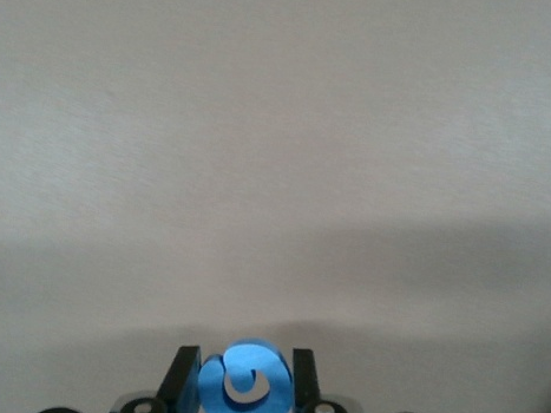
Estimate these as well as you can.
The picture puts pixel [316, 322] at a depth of 0.210 m.
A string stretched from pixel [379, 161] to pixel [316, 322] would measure 0.080 m.
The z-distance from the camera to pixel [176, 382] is 0.133 m.
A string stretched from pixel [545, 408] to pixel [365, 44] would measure 0.190 m.
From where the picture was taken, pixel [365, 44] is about 0.210 m away.
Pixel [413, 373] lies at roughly 0.211 m from the camera.
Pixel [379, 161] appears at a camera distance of 0.210 m.
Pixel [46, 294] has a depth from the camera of 0.208 m.
